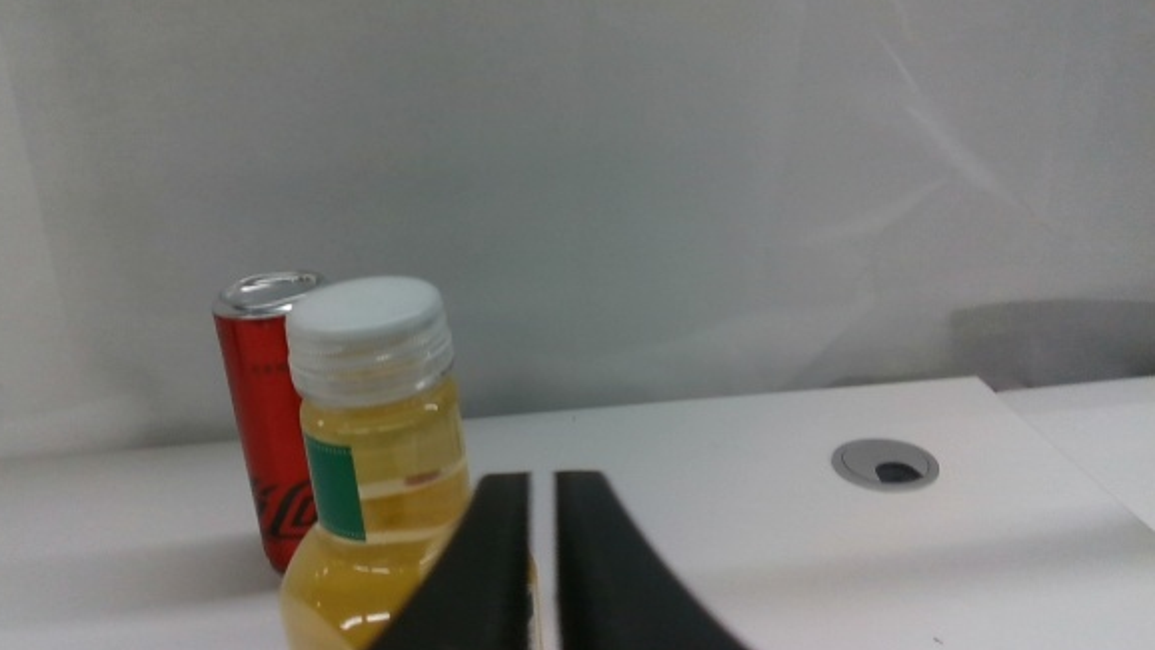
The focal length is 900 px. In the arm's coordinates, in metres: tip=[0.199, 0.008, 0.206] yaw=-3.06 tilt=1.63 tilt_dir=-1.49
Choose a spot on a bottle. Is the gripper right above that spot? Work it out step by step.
Bottle: at (370, 345)
Where the gripper would land: below the image
Error right in the image ~ -0.040 m
Error up in the image ~ 0.095 m
Image right, in the arm's axes = (cos(yaw), sin(yaw)) = (cos(-3.06), sin(-3.06)) = (-0.997, -0.082)
Image up, in the arm's axes = (-sin(yaw), cos(yaw)) = (0.082, -0.997)
Move = error right * image right + error up * image up = -0.040 * (-0.997, -0.082) + 0.095 * (0.082, -0.997) = (0.048, -0.091) m
New position = tip + move = (0.199, 0.008) + (0.048, -0.091) = (0.247, -0.083) m
Length of the move = sqrt(0.048**2 + (-0.091)**2) = 0.103 m
Lined up (within 0.02 m)? 0.103 >= 0.02, so no
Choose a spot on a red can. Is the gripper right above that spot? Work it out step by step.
Red can: at (256, 303)
Where the gripper would land: below the image
Error right in the image ~ -0.131 m
Error up in the image ~ 0.297 m
Image right, in the arm's axes = (cos(yaw), sin(yaw)) = (cos(-3.06), sin(-3.06)) = (-0.997, -0.082)
Image up, in the arm's axes = (-sin(yaw), cos(yaw)) = (0.082, -0.997)
Move = error right * image right + error up * image up = -0.131 * (-0.997, -0.082) + 0.297 * (0.082, -0.997) = (0.155, -0.285) m
New position = tip + move = (0.199, 0.008) + (0.155, -0.285) = (0.354, -0.277) m
Length of the move = sqrt(0.155**2 + (-0.285)**2) = 0.324 m
Lined up (within 0.02 m)? 0.324 >= 0.02, so no
